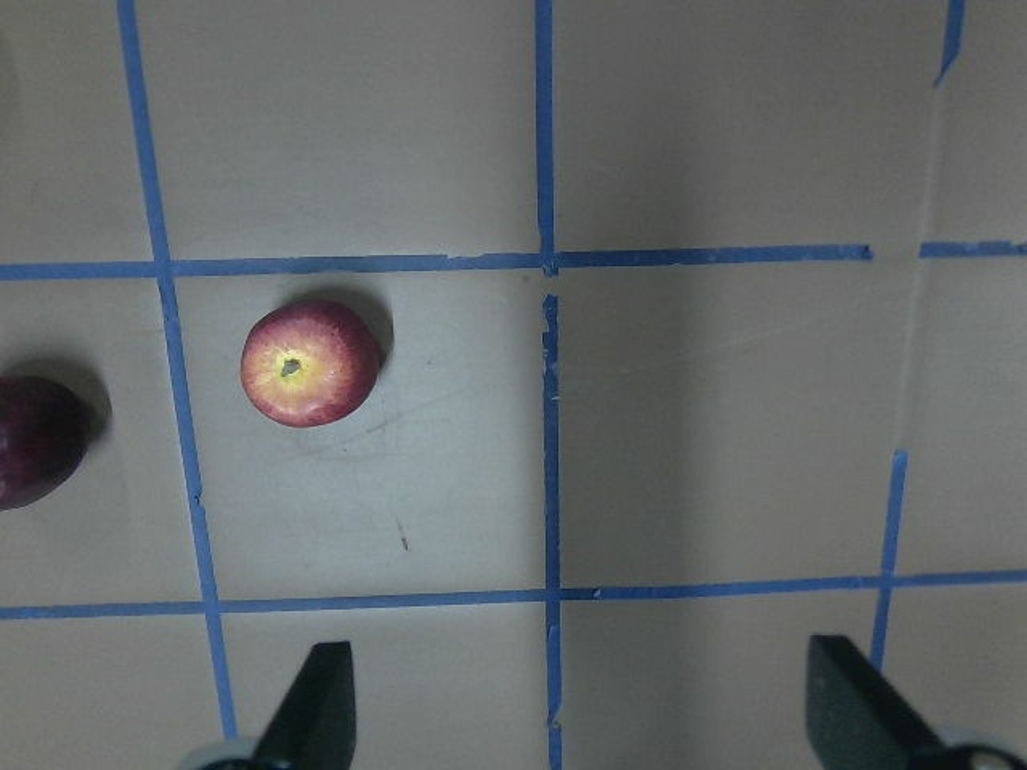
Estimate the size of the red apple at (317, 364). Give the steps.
True span ≈ 7.7 cm
Edge pixels: (241, 364), (379, 364)
Span in pixels = 379 − 241 = 138 px
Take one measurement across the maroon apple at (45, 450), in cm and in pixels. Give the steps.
True span ≈ 7.1 cm
Edge pixels: (45, 379), (45, 494)
Span in pixels = 494 − 379 = 115 px
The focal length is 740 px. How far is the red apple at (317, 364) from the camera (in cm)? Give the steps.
Depth = focal length × true span / span in pixels = 740 × 7.7 / 138 = 41.3 cm
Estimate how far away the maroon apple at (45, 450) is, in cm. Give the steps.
Depth = focal length × true span / span in pixels = 740 × 7.1 / 115 = 45.7 cm
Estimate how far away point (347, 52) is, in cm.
42.9
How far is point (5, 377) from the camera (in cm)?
44.9
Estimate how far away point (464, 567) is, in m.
0.521
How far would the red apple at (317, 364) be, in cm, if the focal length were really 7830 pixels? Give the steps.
Depth = focal length × true span / span in pixels = 7830 × 7.7 / 138 = 436.9 cm
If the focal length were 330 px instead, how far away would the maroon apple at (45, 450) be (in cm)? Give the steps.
Depth = focal length × true span / span in pixels = 330 × 7.1 / 115 = 20.4 cm
